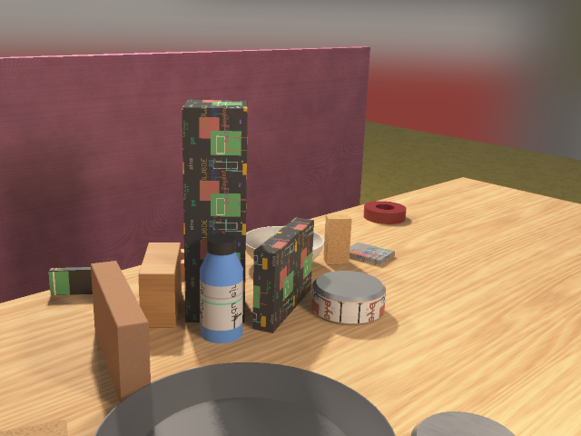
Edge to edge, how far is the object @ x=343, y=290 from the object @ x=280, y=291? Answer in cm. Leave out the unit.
1.6
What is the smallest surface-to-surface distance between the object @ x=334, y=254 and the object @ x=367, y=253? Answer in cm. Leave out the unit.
0.5
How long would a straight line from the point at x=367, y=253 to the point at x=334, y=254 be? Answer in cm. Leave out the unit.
5.4
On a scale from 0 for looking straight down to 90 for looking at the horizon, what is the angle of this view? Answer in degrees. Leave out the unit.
72
